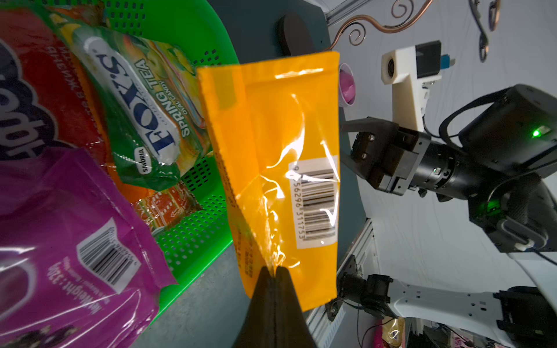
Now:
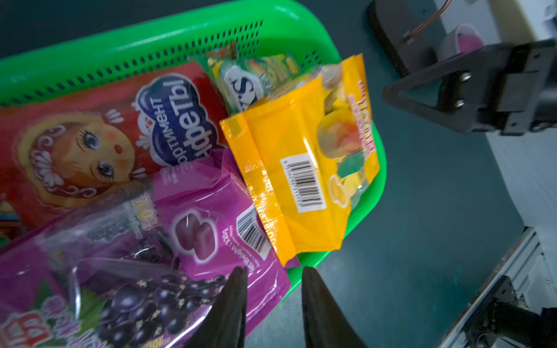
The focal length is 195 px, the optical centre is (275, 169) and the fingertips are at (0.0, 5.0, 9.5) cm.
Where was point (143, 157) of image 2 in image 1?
out of view
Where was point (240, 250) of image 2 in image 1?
[79, 288]
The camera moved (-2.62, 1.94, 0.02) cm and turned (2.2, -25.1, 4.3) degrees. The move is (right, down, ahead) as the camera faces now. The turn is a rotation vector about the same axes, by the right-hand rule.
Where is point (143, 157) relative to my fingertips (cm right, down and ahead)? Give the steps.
Same point in image 1: out of view, so can't triangulate
Depth ≈ 15.8 cm
Right of the camera = (x - centre x) · depth / focal length = (143 - 275) · 15.8 / 195 = -10.7 cm
Down from the camera = (y - centre y) · depth / focal length = (157 - 169) · 15.8 / 195 = -1.0 cm
From the fingertips = (right, down, depth) - fingertips = (-10.7, -1.0, 15.8) - (0.0, 5.0, 9.5) = (-10.7, -6.0, 6.3) cm
Would the fingertips close on that exact spot? no
